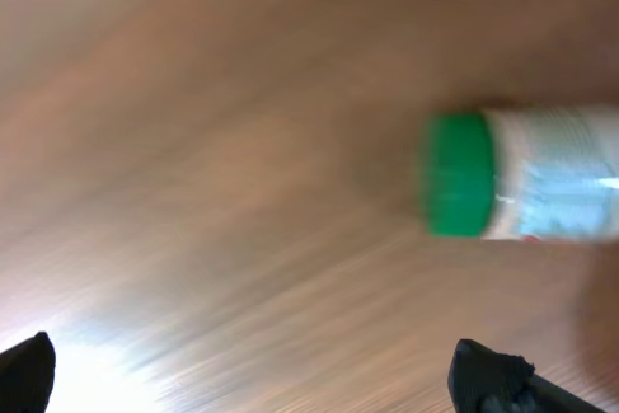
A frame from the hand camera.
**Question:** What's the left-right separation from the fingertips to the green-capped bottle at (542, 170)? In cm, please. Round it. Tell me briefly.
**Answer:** Looks like 13 cm to the right.

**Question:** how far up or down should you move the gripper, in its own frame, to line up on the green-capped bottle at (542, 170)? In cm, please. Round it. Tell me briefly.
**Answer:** I'd say 1 cm up.

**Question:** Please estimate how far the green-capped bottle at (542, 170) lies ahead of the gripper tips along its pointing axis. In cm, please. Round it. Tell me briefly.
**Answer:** The green-capped bottle at (542, 170) is 10 cm ahead.

